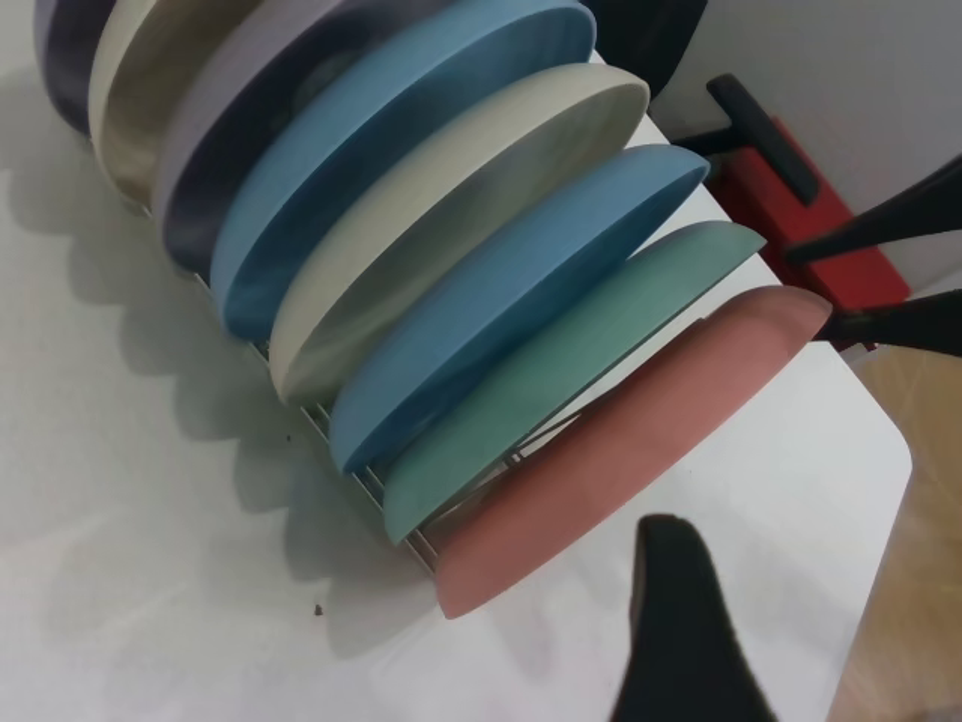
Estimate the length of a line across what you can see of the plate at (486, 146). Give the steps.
Actual size ≈ 15.5 cm
Edges: (271, 361), (612, 68)
Apparent size = sqrt((612 - 271)^2 + (361 - 68)^2) = 450 px
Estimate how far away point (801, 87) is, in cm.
168.4
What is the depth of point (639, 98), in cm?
32.8
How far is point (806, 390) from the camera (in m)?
0.668
